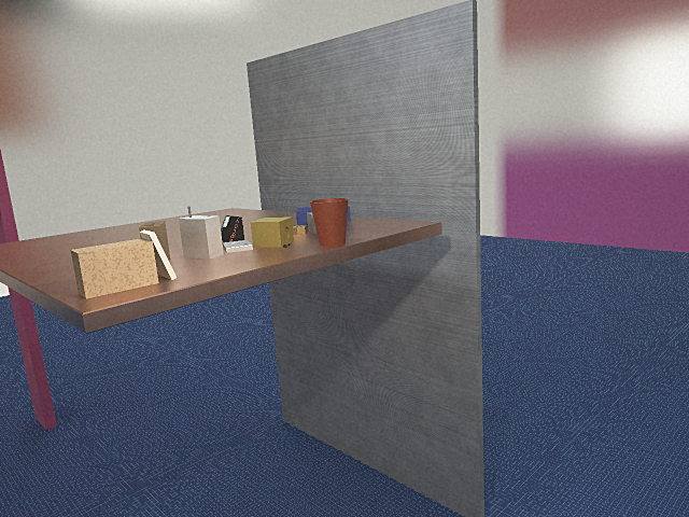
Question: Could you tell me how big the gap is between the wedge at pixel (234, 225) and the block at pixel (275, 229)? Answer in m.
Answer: 0.07 m

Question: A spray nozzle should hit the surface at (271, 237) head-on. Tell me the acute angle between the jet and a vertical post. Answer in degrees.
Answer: 90°

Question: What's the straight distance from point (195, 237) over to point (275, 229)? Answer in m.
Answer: 0.16 m

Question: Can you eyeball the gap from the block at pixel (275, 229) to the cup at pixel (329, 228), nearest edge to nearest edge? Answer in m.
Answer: 0.07 m

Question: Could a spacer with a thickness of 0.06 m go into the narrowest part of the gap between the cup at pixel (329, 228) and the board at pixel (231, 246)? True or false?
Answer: true

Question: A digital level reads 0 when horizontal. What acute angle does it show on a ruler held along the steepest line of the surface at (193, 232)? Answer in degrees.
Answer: 90°

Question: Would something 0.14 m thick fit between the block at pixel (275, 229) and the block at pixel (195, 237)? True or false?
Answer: false

